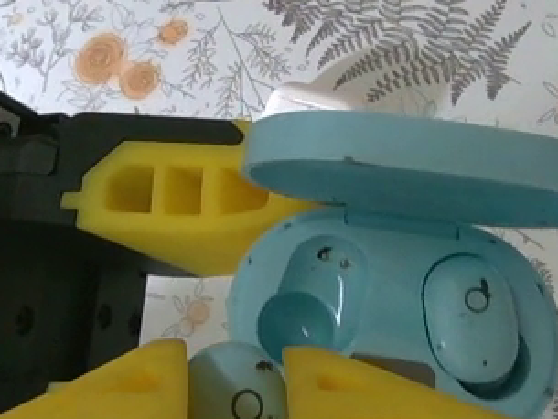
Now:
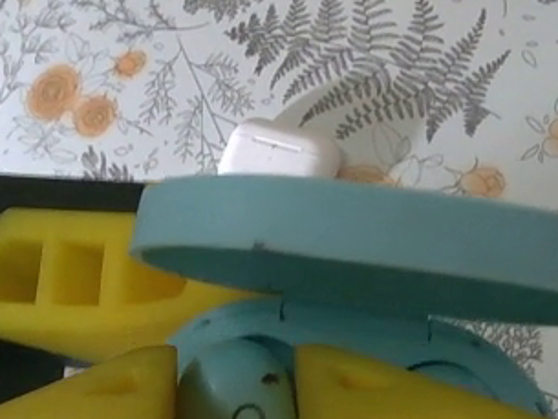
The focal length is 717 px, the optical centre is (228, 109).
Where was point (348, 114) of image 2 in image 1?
[378, 79]
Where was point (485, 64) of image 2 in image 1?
[507, 35]
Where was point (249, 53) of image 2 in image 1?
[286, 23]
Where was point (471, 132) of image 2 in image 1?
[492, 96]
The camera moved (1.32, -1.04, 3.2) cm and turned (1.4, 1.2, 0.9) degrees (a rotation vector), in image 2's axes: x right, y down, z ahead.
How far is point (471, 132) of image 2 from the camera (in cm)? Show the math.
In image 1: (492, 96)
Lens distortion: small
Without the rotation = (492, 96) rotated by (-1.4, -1.2, -0.9) degrees = (475, 110)
Parallax in y = 110 − 132 = -22 px
Pixels from centre = 110 − 109 = 1 px
Depth = (focal length × move down − pixels from centre × move ahead) ÷ parallax = (717 × (-1.04) − 1 × 3.2) ÷ (-22) = (-745.68 − 3.2) ÷ (-22) = -748.88 ÷ (-22) = 34.0 cm
